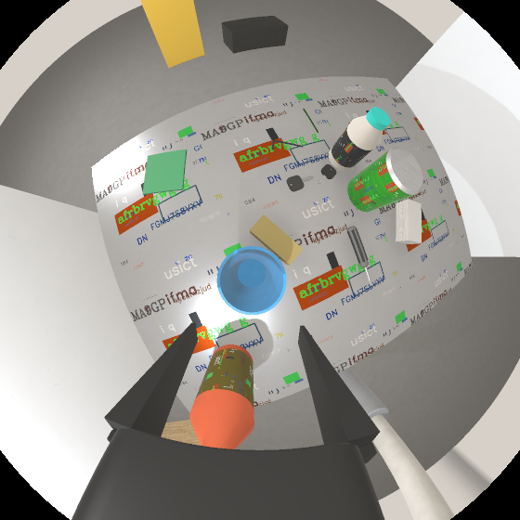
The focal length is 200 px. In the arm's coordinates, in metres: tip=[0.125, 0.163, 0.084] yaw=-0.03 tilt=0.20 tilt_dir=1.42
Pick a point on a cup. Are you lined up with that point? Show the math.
Cup: pixel (252, 280)
Going straight down, the gripper lands at: (248, 310)
Gap right in the image: about 0.003 m
Gap up in the image: about 0.020 m
Image right, in the arm's axes = (cos(yaw), sin(yaw)) = (cos(-0.03), sin(-0.03)) = (1.000, -0.030)
Image up, in the arm's axes = (-sin(yaw), cos(yaw)) = (0.030, 1.000)
Move = gap right * image right + gap up * image up = 0.003 * (1.000, -0.030) + 0.020 * (0.030, 1.000) = (0.004, 0.020) m
Goal = tip + move = (0.125, 0.163) + (0.004, 0.020) = (0.129, 0.183) m
Length of the move = sqrt(0.004^2 + 0.020^2) = 0.02040 m
Lined up (within 0.02 m)? 0.02040 >= 0.02, so no
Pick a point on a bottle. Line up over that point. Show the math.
Bottle: pixel (225, 399)
Going straight down, the gripper lands at: (248, 310)
Gap right in the image: about -0.022 m
Gap up in the image: about -0.086 m
Image right, in the arm's axes = (cos(yaw), sin(yaw)) = (cos(-0.03), sin(-0.03)) = (1.000, -0.030)
Image up, in the arm's axes = (-sin(yaw), cos(yaw)) = (0.030, 1.000)
Move = gap right * image right + gap up * image up = -0.022 * (1.000, -0.030) + (-0.086) * (0.030, 1.000) = (-0.025, -0.085) m
Goal = tip + move = (0.125, 0.163) + (-0.025, -0.085) = (0.100, 0.078) m
Length of the move = sqrt((-0.025)^2 + (-0.085)^2) = 0.089 m
Lined up before moving (within 0.02 m)? 0.089 >= 0.02, so no
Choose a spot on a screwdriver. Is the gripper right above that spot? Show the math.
Screwdriver: pixel (358, 249)
Going straight down, the gripper lands at: (248, 310)
Gap right in the image: about 0.169 m
Gap up in the image: about 0.071 m
Image right, in the arm's axes = (cos(yaw), sin(yaw)) = (cos(-0.03), sin(-0.03)) = (1.000, -0.030)
Image up, in the arm's axes = (-sin(yaw), cos(yaw)) = (0.030, 1.000)
Move = gap right * image right + gap up * image up = 0.169 * (1.000, -0.030) + 0.071 * (0.030, 1.000) = (0.171, 0.066) m
Goal = tip + move = (0.125, 0.163) + (0.171, 0.066) = (0.296, 0.229) m
Length of the move = sqrt(0.171^2 + 0.066^2) = 0.183 m
Lined up (within 0.02 m)? 0.183 >= 0.02, so no
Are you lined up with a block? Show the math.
Block: pixel (276, 240)
Going straight down, the gripper lands at: (248, 310)
Gap right in the image: about 0.035 m
Gap up in the image: about 0.079 m
Image right, in the arm's axes = (cos(yaw), sin(yaw)) = (cos(-0.03), sin(-0.03)) = (1.000, -0.030)
Image up, in the arm's axes = (-sin(yaw), cos(yaw)) = (0.030, 1.000)
Move = gap right * image right + gap up * image up = 0.035 * (1.000, -0.030) + 0.079 * (0.030, 1.000) = (0.037, 0.078) m
Goal = tip + move = (0.125, 0.163) + (0.037, 0.078) = (0.162, 0.241) m
Length of the move = sqrt(0.037^2 + 0.078^2) = 0.086 m
Lined up (within 0.02 m)? 0.086 >= 0.02, so no
